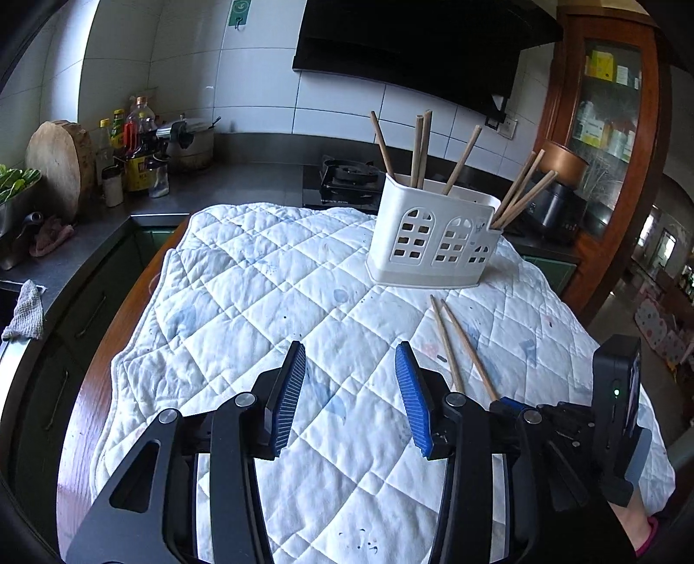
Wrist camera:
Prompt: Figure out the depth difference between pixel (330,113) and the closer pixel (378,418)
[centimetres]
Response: around 67.2 cm

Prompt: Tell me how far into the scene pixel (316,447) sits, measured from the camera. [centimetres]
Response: around 18.1 cm

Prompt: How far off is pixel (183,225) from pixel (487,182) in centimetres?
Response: around 125.4 cm

